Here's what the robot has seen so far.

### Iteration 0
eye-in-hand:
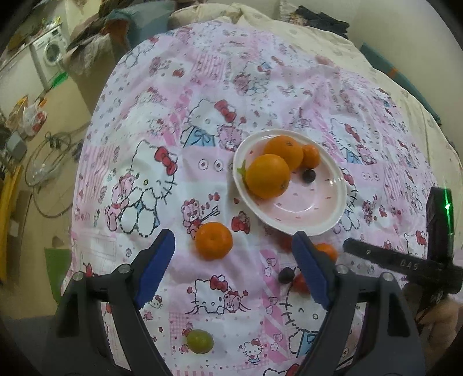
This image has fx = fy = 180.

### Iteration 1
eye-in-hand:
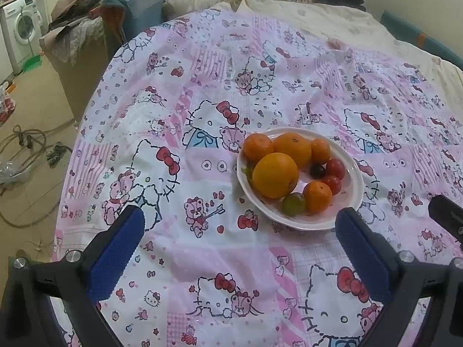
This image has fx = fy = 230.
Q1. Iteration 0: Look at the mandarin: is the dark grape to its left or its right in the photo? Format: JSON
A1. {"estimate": "right"}

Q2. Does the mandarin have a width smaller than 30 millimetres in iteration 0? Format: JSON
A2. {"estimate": false}

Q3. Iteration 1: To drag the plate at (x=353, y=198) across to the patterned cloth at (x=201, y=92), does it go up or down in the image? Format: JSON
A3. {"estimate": "up"}

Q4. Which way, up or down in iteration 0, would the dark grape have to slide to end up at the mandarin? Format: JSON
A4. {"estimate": "down"}

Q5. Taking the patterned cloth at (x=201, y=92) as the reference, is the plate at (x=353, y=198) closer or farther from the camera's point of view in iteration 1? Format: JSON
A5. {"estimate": "closer"}

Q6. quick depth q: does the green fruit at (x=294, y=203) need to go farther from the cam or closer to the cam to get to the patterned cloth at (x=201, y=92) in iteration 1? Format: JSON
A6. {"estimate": "farther"}

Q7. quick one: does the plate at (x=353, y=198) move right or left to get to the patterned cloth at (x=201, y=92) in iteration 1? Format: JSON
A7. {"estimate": "left"}

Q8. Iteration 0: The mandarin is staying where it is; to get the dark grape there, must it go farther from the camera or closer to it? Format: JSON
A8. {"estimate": "closer"}

